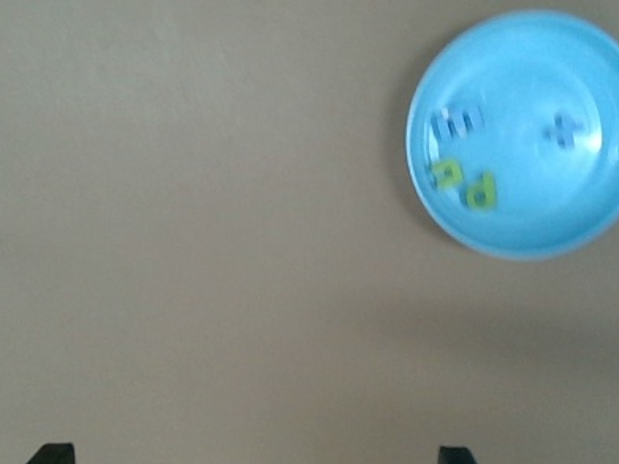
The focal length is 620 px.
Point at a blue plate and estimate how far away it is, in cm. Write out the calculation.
Pixel: (531, 127)
Edge pixels: (530, 11), (530, 257)
Size in the image = 257 - 11 = 246 px
Actual size ≈ 20.0 cm
Depth = focal length × actual size / size in the image = 620 × 20.0 / 246 = 50.4 cm
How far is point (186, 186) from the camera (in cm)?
55.8
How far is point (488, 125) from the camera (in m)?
0.524
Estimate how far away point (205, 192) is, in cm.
55.8
